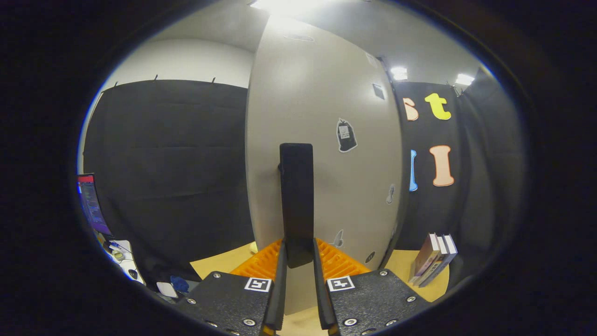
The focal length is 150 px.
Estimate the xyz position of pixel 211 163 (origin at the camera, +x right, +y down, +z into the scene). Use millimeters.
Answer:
(-570, -76, 837)

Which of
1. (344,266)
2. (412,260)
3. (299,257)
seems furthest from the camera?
(412,260)

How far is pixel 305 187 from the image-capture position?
0.14 meters

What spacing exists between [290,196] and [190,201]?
920 mm

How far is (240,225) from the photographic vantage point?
0.96 metres

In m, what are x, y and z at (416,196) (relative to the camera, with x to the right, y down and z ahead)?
(0.752, 0.167, 0.794)

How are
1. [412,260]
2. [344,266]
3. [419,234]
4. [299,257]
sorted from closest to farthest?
[344,266] < [299,257] < [412,260] < [419,234]

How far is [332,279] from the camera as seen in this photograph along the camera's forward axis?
7.0cm

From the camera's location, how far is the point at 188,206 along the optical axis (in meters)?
0.72

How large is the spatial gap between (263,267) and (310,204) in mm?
77

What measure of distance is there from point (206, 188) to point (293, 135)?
2.895ft

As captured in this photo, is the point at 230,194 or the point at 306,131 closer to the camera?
the point at 306,131

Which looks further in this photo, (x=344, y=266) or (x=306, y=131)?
(x=306, y=131)

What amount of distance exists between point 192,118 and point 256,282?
1.05 metres

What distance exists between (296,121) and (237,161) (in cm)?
89.6

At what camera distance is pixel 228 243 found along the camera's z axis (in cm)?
88.4

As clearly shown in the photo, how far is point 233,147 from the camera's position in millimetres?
939

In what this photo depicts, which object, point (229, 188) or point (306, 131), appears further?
point (229, 188)

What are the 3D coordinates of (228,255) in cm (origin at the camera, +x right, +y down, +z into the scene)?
(-42.1, 53.5, 67.9)

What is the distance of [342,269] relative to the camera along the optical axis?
91 mm

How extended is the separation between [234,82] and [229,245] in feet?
5.52

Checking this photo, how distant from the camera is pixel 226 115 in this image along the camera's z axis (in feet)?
2.91

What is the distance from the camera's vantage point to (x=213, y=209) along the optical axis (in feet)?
2.76
